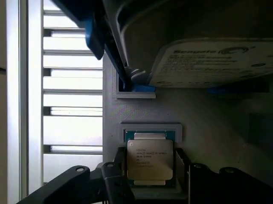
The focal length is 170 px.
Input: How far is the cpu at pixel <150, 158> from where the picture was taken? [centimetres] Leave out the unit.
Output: 14.8
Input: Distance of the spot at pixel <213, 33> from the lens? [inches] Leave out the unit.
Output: 1.6
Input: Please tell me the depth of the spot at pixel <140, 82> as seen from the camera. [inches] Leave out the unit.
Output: 4.8
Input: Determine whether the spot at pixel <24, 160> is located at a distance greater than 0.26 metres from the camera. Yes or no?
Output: no
